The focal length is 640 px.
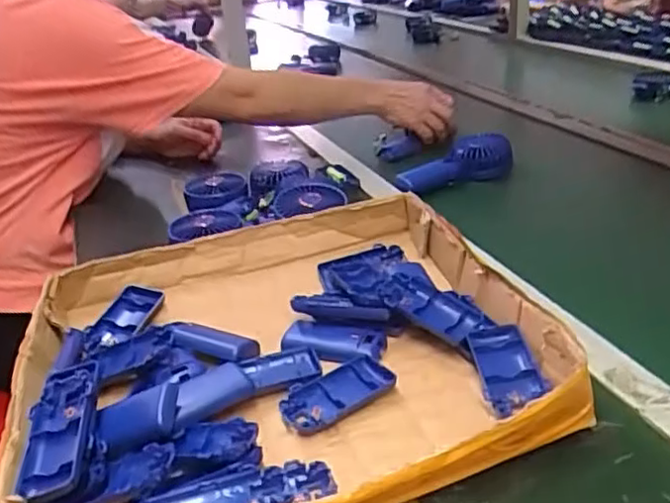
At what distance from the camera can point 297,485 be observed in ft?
1.463

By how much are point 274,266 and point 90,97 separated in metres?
0.305

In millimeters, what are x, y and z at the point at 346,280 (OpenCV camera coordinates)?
(12, 29, 637)

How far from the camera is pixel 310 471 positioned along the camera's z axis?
0.446m

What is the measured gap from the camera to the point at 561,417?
0.443 metres

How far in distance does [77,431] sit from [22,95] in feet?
1.573

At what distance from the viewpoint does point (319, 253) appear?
71.1 centimetres

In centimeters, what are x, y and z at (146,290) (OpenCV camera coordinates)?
(-19.0, 4.0, 64.9)

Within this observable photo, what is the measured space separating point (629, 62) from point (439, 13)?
2.243ft

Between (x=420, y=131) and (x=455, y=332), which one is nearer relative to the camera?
(x=455, y=332)

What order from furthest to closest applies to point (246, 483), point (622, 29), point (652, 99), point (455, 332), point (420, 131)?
1. point (622, 29)
2. point (652, 99)
3. point (420, 131)
4. point (455, 332)
5. point (246, 483)

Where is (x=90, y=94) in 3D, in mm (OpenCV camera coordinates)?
(-287, -184, 753)

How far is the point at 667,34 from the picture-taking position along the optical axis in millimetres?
1421

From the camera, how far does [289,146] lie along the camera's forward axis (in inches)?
42.87

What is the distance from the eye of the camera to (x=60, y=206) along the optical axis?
871mm

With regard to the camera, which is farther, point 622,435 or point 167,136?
point 167,136

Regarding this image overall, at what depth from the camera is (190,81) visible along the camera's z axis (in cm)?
73.3

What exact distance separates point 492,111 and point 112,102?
2.075 ft

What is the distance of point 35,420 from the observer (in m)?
0.464

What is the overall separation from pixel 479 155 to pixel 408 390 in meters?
0.478

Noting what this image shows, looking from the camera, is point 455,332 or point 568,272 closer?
point 455,332

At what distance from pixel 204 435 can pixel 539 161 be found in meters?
0.748

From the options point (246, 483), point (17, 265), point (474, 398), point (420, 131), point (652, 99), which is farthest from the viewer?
point (652, 99)
